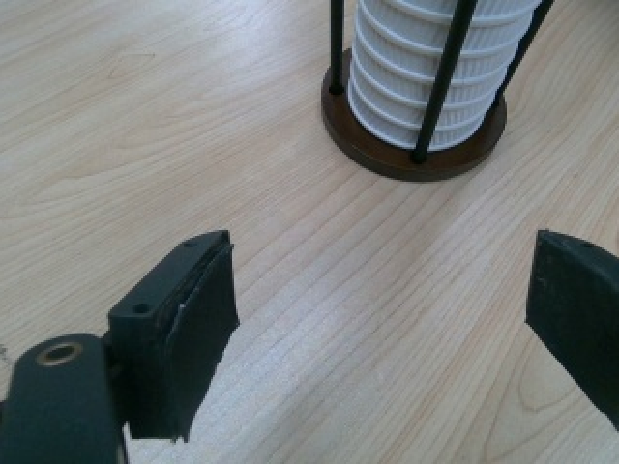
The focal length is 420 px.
Prompt: I want to know how far the spot at (501, 242) is from the camera. In mm, please. Roughly is fine. Say it as you would aloud.
Response: Two hundred seven millimetres.

Prompt: I want to know how far the spot at (589, 405) is from the camera. In mm, please. Roughly is fine. Say it as you would aloud.
Response: One hundred seventy-one millimetres.

Prompt: I want to know how far the spot at (349, 107) is from the camera. In mm, please. Roughly is fine. Say it as you would aloud.
Response: Two hundred thirty-four millimetres.

Prompt: I want to know how far the spot at (190, 173) is from the camera. In mm, please. Roughly is fine. Say it as you would aloud.
Response: Two hundred twenty-nine millimetres.

Prompt: I want to know how far the spot at (581, 426) is from the camera. In mm, please. Roughly is fine. Say it as you would aloud.
Response: One hundred sixty-seven millimetres.

Prompt: I want to know how far the spot at (616, 86) is from the camera. In mm, please. Roughly is fine. Say it as you would aloud.
Response: Two hundred sixty-two millimetres.

Prompt: Next, the distance between the spot at (589, 405) and the spot at (190, 173). In mm, please. Roughly is fine. Say it as you would aloud.
Response: Two hundred nineteen millimetres.

Prompt: What is the distance between the spot at (616, 86) and the spot at (581, 426), measured point to point? In mm, please. Roughly is fine. Say it as you would aloud.
Response: Two hundred twenty millimetres.

